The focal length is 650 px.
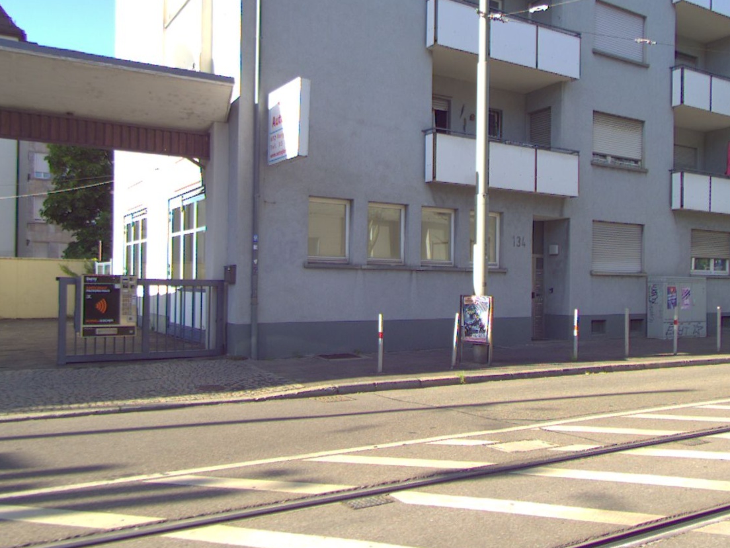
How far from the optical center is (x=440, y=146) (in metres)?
14.2

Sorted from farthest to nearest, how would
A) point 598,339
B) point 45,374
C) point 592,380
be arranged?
point 598,339 > point 592,380 > point 45,374

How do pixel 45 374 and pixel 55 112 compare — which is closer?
pixel 45 374

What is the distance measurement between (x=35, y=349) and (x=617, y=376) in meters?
10.6

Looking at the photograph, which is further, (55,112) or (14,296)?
(14,296)

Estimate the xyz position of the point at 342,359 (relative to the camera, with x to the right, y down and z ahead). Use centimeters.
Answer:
(-43, 150, 1190)

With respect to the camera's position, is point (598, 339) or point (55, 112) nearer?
point (55, 112)

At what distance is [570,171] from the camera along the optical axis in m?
16.4

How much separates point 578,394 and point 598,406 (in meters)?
0.89

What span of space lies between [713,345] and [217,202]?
11736 millimetres

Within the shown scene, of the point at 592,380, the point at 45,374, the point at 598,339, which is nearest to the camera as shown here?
the point at 45,374

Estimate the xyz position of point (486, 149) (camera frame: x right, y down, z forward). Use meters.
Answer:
(2.76, -2.73, 14.97)

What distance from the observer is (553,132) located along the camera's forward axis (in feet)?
55.3

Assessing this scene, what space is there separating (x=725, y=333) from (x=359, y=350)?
11420 millimetres

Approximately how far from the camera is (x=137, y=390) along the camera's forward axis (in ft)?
29.2

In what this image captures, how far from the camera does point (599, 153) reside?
17802mm

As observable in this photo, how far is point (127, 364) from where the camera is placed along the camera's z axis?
10.6m

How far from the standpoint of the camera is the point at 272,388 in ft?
30.9

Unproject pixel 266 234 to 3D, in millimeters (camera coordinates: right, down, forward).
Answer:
(-1896, -721, 12434)

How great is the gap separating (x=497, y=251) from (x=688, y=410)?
815 centimetres

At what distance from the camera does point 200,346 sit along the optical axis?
12150 mm

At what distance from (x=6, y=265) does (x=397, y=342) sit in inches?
645

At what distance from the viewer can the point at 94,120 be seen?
11.4m
